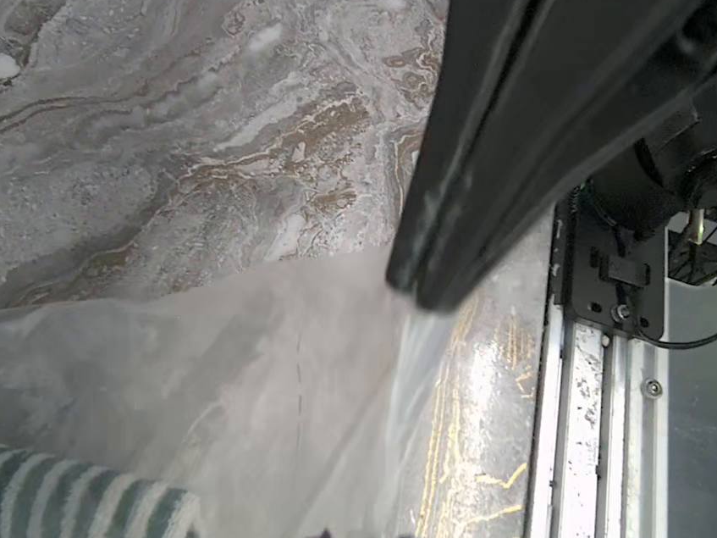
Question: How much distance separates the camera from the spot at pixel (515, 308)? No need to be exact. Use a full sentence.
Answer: Relative to the camera, the spot at pixel (515, 308) sits at a depth of 0.39 m.

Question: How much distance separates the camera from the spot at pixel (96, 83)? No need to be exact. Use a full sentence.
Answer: Relative to the camera, the spot at pixel (96, 83) sits at a depth of 0.38 m.

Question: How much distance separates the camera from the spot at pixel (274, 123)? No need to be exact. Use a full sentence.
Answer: Relative to the camera, the spot at pixel (274, 123) sits at a depth of 0.40 m.

